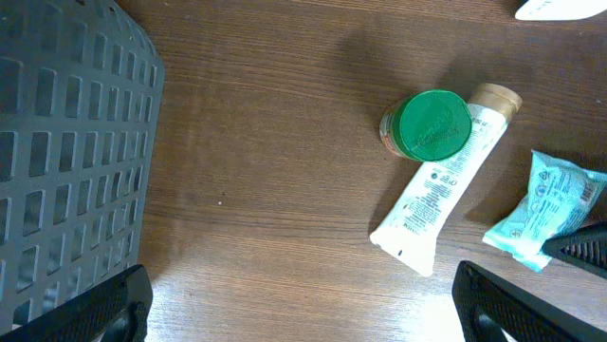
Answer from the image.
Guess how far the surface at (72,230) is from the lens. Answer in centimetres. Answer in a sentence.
The surface at (72,230) is at a depth of 22.5 cm.
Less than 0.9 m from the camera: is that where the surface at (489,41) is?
yes
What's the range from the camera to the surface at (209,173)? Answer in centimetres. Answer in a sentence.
Relative to the camera, the surface at (209,173) sits at a depth of 36.9 cm.
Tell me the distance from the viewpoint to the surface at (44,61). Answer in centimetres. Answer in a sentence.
In this image, the depth of the surface at (44,61) is roughly 16.8 cm.
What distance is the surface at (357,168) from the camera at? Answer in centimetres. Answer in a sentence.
The surface at (357,168) appears at a camera distance of 36.5 cm.
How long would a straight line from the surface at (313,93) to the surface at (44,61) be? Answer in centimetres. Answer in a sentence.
The surface at (313,93) and the surface at (44,61) sit about 24.5 cm from each other.
